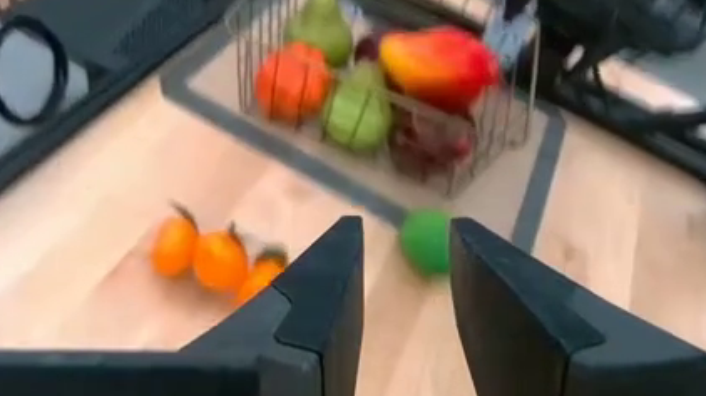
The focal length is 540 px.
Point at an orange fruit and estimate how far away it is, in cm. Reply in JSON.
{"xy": [293, 82], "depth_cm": 54.1}
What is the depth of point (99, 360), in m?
0.035
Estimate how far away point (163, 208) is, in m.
0.470
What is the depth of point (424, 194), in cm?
55.5
